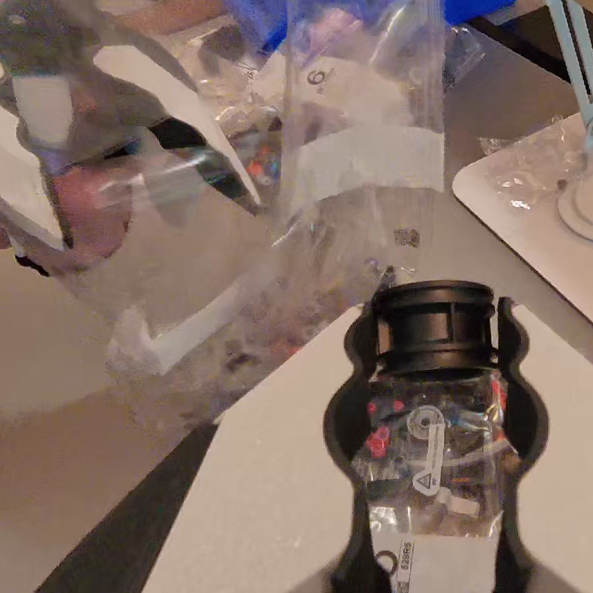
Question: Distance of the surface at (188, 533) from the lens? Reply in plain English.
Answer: 3.0 inches or so.

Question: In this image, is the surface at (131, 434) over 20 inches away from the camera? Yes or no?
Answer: no

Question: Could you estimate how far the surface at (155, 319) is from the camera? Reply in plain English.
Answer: Roughly 9.0 inches from the viewpoint.

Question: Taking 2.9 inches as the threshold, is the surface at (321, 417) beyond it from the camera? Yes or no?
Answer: yes

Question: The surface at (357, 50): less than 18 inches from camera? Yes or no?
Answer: yes

